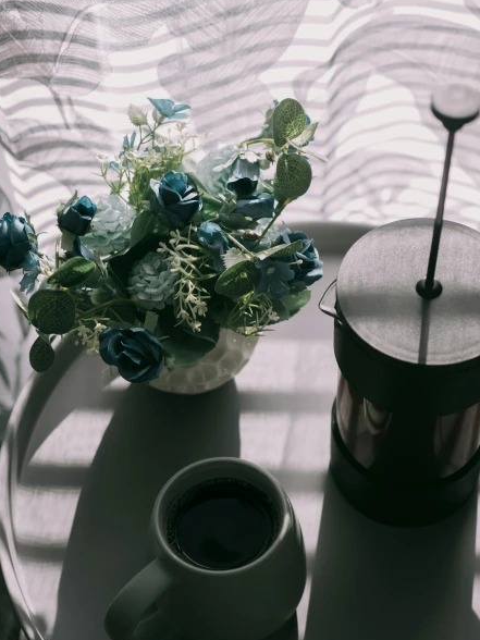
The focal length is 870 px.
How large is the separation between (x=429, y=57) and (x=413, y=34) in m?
0.03

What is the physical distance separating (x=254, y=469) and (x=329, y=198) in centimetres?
55

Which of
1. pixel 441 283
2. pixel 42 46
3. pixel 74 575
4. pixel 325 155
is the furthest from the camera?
pixel 325 155

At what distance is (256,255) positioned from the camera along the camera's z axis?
0.58 metres

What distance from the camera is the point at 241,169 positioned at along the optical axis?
2.01 feet

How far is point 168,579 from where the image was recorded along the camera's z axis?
0.54 metres

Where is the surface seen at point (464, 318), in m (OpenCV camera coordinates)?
(0.14, 0.00, 0.53)

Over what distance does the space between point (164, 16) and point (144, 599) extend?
0.53m

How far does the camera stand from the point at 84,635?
63cm

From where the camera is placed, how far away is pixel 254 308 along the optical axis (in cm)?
64

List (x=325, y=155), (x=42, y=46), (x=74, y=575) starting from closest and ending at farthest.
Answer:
(x=74, y=575)
(x=42, y=46)
(x=325, y=155)

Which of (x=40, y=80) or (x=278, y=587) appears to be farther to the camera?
(x=40, y=80)

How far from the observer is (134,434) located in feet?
2.40

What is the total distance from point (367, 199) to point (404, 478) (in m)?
0.53

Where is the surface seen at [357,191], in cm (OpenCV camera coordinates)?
(15, -16, 107)

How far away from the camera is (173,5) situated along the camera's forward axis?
80 cm

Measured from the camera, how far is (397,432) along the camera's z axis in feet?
1.92

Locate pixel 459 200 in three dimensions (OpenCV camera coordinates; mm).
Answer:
(269, -146, 1055)

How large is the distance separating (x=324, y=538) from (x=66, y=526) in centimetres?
20

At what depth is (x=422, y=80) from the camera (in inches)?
35.8

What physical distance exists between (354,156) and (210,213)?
1.48ft

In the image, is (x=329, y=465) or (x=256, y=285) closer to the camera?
(x=256, y=285)

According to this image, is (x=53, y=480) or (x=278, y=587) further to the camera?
(x=53, y=480)
